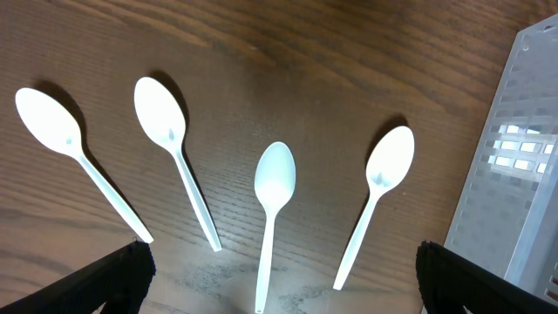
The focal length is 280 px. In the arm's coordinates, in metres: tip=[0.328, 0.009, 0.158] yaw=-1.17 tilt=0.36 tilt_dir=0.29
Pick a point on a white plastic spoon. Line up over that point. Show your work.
White plastic spoon: at (275, 171)
Where the gripper would land: (272, 177)
Gap right in the image: about 0.002 m
Gap up in the image: about 0.006 m
Image right, in the arm's axes = (cos(yaw), sin(yaw)) = (cos(-1.17), sin(-1.17)) = (0.390, -0.921)
Image up, in the arm's axes = (-sin(yaw), cos(yaw)) = (0.921, 0.390)
Move = gap right * image right + gap up * image up = 0.002 * (0.390, -0.921) + 0.006 * (0.921, 0.390) = (0.006, 0.000) m
New position = tip + move = (0.328, 0.009) + (0.006, 0.000) = (0.334, 0.009) m
Length of the move = sqrt(0.006^2 + 0.000^2) = 0.006 m
Already lined up (within 0.02 m)? 0.006 < 0.02, so yes
